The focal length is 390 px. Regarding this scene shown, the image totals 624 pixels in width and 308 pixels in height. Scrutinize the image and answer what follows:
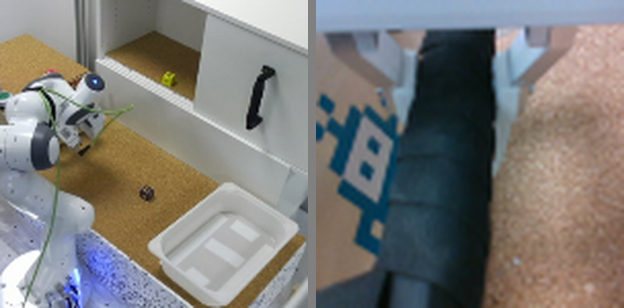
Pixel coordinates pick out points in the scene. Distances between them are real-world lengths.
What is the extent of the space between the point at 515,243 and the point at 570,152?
8.0 centimetres

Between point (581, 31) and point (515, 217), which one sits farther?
point (581, 31)

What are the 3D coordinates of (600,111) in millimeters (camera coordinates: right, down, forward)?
(97, -33, 297)

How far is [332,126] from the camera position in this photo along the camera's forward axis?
0.178 m

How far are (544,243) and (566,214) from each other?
25 millimetres

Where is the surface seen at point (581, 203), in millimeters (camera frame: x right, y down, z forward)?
(72, 33, 259)

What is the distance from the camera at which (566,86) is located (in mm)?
330

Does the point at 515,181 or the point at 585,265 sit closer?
the point at 585,265

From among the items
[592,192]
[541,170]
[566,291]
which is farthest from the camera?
[541,170]

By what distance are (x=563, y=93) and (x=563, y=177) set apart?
3.34 inches

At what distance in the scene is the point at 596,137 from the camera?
28.5 cm

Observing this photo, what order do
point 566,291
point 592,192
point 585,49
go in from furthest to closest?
point 585,49, point 592,192, point 566,291

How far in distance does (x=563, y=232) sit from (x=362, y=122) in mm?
146

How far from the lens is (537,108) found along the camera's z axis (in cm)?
33.0

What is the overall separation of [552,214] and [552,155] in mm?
50

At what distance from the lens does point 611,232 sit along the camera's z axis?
0.782 ft

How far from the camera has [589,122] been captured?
29.6 cm

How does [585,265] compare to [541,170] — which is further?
[541,170]

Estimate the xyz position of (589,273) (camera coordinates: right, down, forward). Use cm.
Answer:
(6.8, 7.0, 23.0)

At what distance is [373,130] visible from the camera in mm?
198

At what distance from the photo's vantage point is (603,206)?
250 mm

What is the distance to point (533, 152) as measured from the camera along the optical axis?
0.304m
